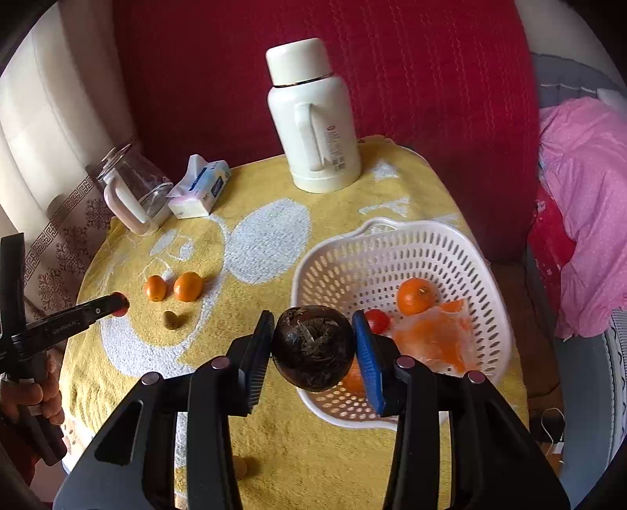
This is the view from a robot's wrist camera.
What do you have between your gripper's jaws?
A dark, round, glossy object
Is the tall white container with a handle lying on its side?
No, it is standing upright.
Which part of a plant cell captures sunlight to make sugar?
The chloroplast captures sunlight to make sugar.
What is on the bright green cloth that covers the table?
The cloth is yellow with pale patterns, not green, and it holds things like a basket, some fruit and a tissue pack.
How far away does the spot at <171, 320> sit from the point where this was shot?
275 millimeters
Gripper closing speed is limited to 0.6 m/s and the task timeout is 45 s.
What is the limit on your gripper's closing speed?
My gripper's closing speed is limited to 0.6 m/s.
